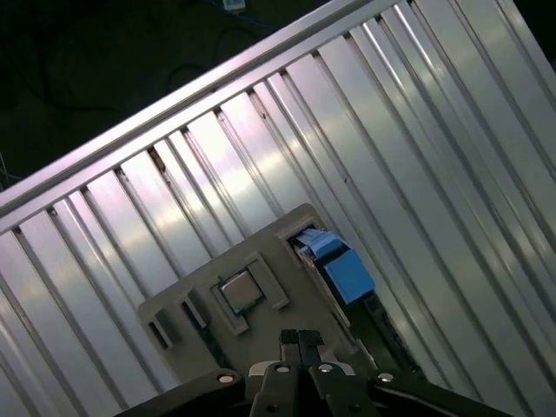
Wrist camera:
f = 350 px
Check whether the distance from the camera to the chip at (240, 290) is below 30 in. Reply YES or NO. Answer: YES
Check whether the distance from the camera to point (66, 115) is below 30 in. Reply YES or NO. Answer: NO
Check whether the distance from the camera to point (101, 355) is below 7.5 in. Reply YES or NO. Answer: NO
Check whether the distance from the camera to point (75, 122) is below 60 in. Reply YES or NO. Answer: YES
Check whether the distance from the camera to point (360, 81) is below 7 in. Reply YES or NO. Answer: NO
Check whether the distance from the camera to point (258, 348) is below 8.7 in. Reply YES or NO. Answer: NO
